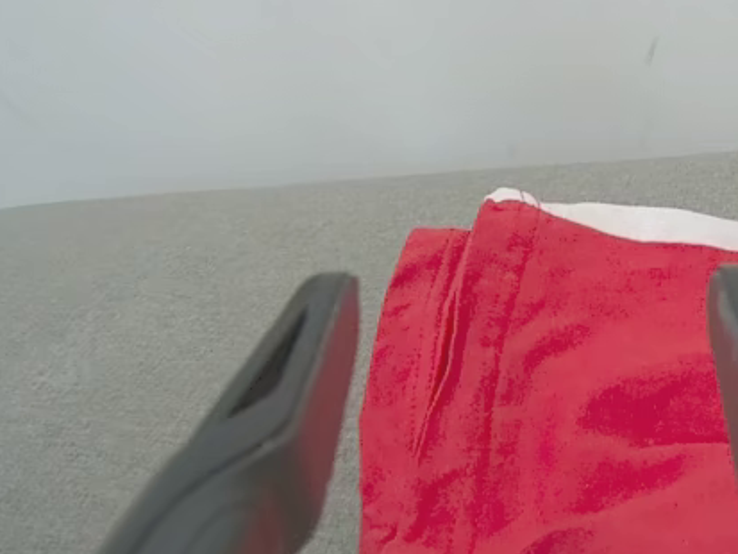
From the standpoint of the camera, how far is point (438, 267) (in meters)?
0.263

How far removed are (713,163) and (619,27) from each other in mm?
202

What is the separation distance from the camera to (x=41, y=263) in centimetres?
52.7

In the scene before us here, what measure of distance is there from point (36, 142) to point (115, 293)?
0.455 meters

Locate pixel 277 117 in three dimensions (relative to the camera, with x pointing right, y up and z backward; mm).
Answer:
(-70, 130, -731)

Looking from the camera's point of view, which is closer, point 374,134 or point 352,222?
point 352,222

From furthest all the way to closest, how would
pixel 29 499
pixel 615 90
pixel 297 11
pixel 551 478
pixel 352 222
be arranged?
1. pixel 297 11
2. pixel 615 90
3. pixel 352 222
4. pixel 29 499
5. pixel 551 478

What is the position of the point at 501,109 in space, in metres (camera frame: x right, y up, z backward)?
(0.098, 0.125, -0.641)

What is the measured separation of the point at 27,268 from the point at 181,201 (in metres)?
0.089

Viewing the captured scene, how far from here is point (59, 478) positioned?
342mm

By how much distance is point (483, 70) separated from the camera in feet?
2.070

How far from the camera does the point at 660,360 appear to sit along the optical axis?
21.8 cm

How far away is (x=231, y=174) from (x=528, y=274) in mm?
565

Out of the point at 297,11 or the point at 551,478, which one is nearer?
the point at 551,478

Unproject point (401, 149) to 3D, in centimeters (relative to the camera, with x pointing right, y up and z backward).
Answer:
(2.7, 10.2, -69.7)

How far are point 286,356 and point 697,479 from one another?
0.122 meters

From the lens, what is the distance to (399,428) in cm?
22.6

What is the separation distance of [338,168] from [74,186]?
0.278 metres

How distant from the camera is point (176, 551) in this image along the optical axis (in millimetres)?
76

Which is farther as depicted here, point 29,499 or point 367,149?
point 367,149

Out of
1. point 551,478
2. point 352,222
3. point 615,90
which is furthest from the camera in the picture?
point 615,90

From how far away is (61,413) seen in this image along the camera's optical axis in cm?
37.7

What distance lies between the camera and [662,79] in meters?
0.574
